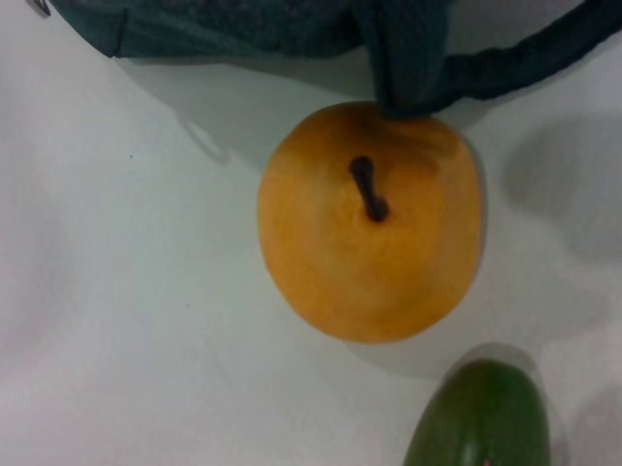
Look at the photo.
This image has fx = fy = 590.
Compared with the surface at <551, 92>, is the surface at <457, 174> closer to the camera?
yes
